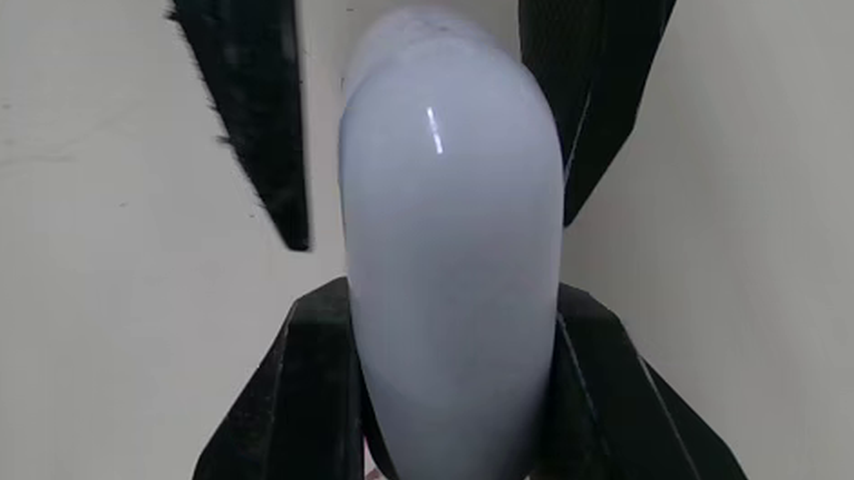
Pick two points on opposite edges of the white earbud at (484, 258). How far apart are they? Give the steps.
Actual span ≈ 2.1 cm
Edge pixels: (349, 258), (559, 258)
Apparent span = 559 - 349 = 210 px
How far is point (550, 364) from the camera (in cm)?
7.2
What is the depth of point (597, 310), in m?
0.077
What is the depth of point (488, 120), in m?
0.063
